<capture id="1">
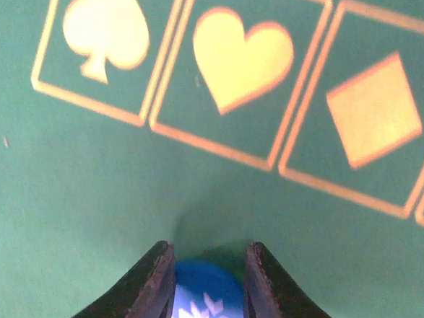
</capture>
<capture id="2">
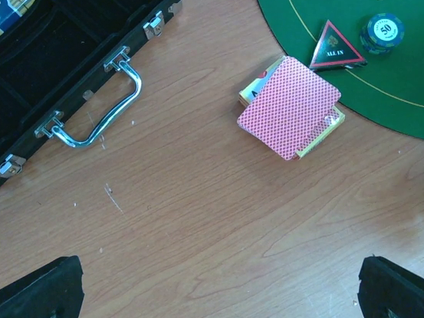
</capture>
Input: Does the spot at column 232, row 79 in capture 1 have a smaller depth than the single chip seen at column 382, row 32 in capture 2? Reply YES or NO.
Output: YES
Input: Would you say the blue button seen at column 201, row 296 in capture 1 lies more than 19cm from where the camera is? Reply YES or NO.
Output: NO
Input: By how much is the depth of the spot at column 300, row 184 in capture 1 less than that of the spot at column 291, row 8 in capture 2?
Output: 25.5cm
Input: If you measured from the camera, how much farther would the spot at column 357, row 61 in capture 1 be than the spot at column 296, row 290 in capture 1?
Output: about 2.2cm
